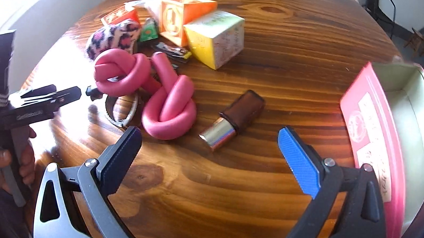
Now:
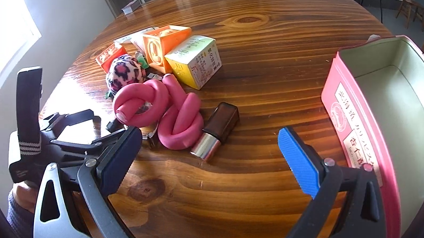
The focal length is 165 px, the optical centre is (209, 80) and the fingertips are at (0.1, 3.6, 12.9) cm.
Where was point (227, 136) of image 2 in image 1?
[245, 127]
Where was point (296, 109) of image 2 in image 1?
[316, 111]
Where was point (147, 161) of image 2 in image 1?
[145, 143]
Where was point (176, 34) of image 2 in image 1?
[201, 4]
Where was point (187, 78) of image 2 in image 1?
[205, 54]
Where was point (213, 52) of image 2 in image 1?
[239, 32]
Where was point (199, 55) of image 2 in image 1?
[225, 32]
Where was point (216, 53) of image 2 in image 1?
[242, 34]
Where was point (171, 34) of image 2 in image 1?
[195, 3]
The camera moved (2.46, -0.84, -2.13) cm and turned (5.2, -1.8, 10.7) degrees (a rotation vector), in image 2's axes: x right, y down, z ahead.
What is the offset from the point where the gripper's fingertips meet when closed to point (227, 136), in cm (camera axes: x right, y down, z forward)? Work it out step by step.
Same point in image 1: (245, 127)
Lens distortion: small
Corrected for the turn = (245, 127) rotated by (-5.2, 1.8, -10.7) degrees = (261, 136)
Parallax in x = 261 - 227 = 34 px
Pixels from centre = 261 - 209 = 52 px
Depth = (focal length * move right - pixels from centre * move ahead) / parallax = (165 * 2.46 - 52 * (-2.13)) / 34 = (405.9 - (-110.76)) / 34 = 516.66 / 34 = 15.2 cm
Right of the camera ~ 1.7 cm
Down from the camera ~ 5.4 cm
Offset = (right, down, depth) - fingertips = (1.7, 5.4, 15.2) - (0.1, 3.6, 12.9) = (1.6, 1.8, 2.3) cm
If I closed now, would that point be between the fingertips? no
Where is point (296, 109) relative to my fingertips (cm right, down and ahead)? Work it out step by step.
Same point in image 1: (316, 111)
Lens distortion: too large to triangulate
Depth ~ 14.9 cm
Right of the camera ~ 8.9 cm
Down from the camera ~ 3.0 cm
Offset = (right, down, depth) - fingertips = (8.9, 3.0, 14.9) - (0.1, 3.6, 12.9) = (8.8, -0.6, 2.0) cm
If I closed now, would that point be between the fingertips? no
